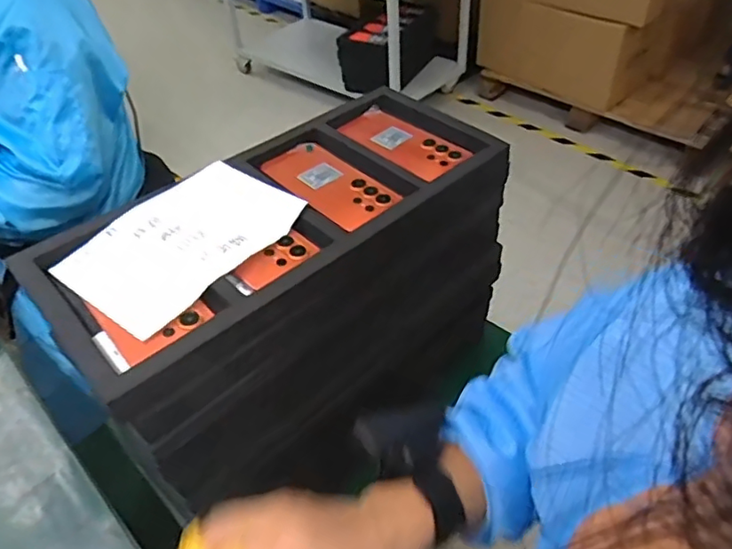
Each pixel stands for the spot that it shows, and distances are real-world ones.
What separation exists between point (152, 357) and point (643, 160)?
2.266 m

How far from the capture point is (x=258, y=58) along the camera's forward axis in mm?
2752

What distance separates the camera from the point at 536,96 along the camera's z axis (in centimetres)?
265.2

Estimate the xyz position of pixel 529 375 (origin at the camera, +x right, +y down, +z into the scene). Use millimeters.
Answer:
(126, 78, 428)

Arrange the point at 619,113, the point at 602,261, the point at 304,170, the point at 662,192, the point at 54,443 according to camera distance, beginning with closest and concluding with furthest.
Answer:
1. the point at 54,443
2. the point at 304,170
3. the point at 602,261
4. the point at 662,192
5. the point at 619,113

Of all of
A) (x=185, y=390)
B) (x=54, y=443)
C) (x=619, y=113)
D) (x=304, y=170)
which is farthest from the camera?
(x=619, y=113)

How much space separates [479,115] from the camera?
273.2 cm

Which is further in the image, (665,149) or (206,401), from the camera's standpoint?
(665,149)

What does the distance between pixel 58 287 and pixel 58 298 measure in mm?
19

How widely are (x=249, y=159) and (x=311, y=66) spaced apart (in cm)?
228.9

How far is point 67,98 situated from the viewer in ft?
2.331

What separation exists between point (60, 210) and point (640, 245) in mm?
1684

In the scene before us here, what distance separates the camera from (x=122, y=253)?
1.823ft

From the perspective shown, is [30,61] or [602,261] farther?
[602,261]

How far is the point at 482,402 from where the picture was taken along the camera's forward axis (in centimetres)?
42.8

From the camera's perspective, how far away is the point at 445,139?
0.676 metres

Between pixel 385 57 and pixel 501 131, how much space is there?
2.228 ft

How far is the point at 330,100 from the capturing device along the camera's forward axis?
2.855m

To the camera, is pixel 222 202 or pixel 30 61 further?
pixel 30 61

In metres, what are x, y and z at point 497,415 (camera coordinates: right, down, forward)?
(0.099, 0.105, 0.416)

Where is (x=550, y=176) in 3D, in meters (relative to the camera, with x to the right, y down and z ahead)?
(0.728, -0.387, 2.181)

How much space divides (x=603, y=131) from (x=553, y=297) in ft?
3.531

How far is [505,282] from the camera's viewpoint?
1693 mm
